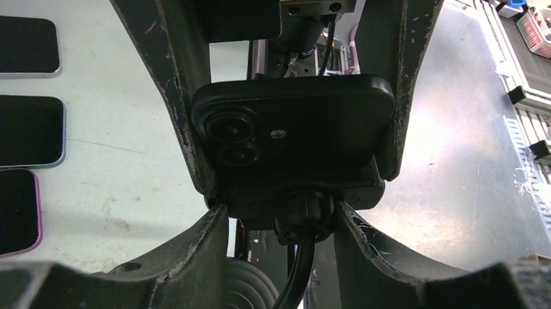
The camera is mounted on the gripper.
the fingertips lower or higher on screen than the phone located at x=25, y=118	Lower.
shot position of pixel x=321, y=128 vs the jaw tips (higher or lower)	Higher.
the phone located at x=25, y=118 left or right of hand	Left.
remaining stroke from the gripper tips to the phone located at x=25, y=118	12.6 centimeters.
